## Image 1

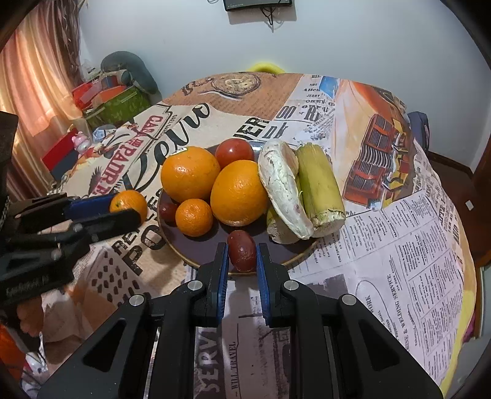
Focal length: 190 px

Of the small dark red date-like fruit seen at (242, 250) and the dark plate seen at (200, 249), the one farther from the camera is the dark plate.
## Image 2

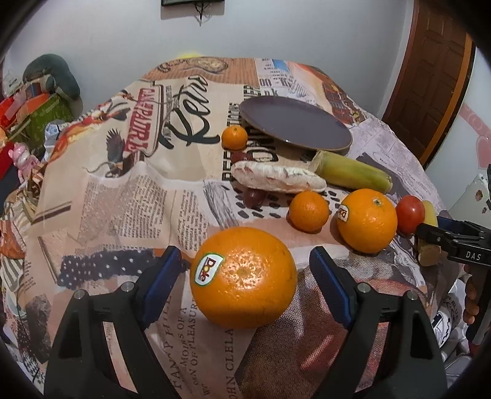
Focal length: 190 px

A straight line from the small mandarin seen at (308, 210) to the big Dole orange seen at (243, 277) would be 9.0 cm long.
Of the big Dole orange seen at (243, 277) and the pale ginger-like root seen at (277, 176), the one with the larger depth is the pale ginger-like root.
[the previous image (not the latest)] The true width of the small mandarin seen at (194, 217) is 3.8 cm.
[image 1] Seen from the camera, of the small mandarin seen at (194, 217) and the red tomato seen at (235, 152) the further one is the red tomato.
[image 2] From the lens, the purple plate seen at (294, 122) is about 29.9 cm away.
